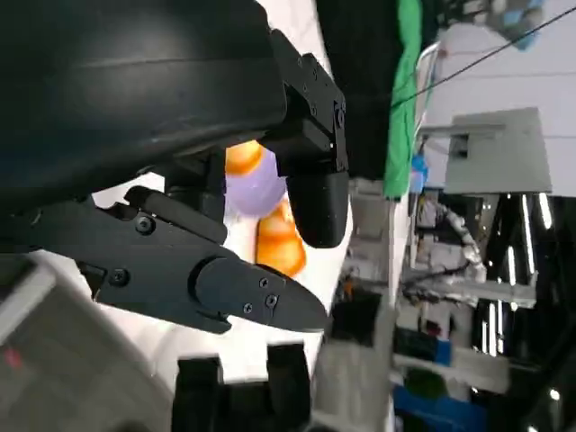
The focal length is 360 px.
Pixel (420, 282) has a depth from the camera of 236cm.
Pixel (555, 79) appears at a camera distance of 175cm.
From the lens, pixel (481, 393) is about 380cm away.
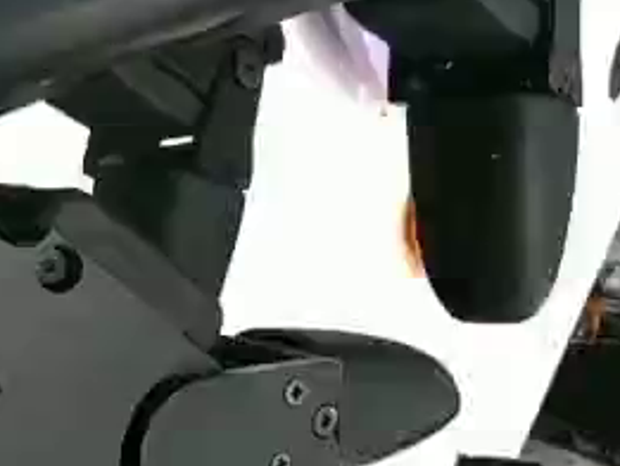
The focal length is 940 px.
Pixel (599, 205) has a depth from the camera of 74cm.
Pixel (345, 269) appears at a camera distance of 40cm.
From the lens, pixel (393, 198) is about 42cm away.
